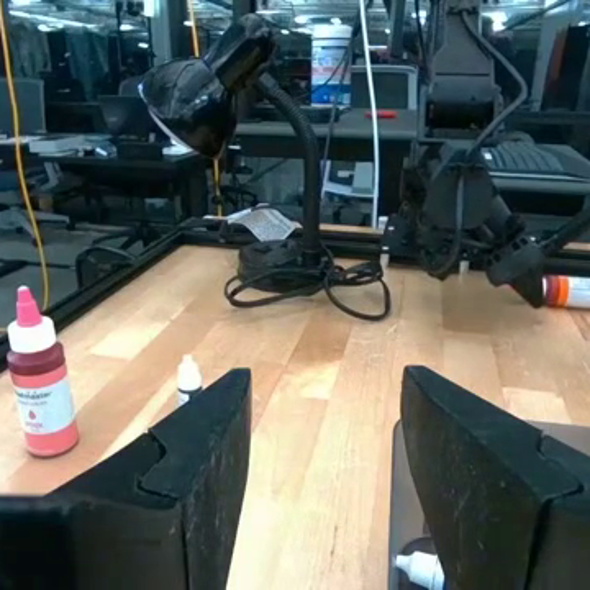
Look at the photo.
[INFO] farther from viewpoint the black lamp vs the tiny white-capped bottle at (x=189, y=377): black lamp
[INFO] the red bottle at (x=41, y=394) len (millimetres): 119
